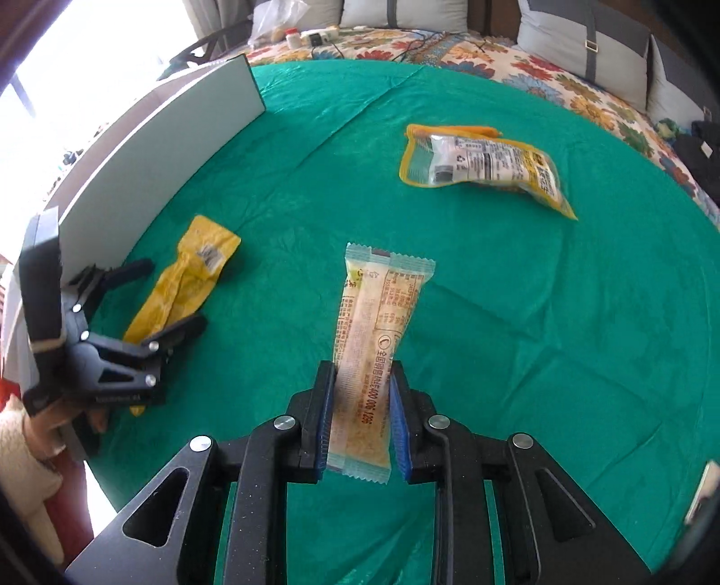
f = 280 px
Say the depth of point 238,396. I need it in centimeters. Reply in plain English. 15.2 cm, roughly.
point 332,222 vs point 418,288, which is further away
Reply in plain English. Probably point 332,222.
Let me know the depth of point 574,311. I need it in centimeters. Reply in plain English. The camera is 14.2 cm from point 574,311.
